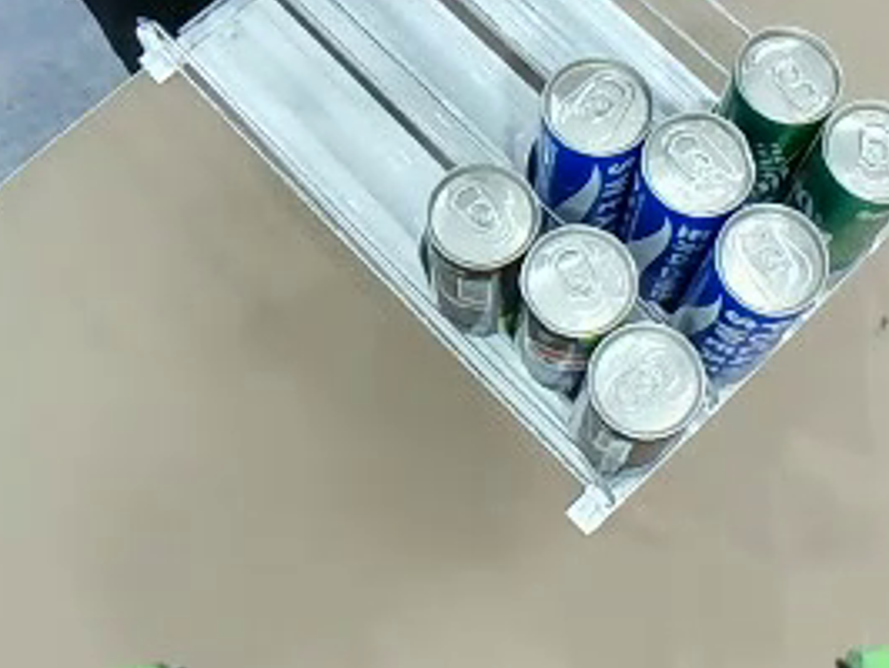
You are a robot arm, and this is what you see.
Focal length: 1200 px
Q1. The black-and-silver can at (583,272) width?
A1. ~1.8 in

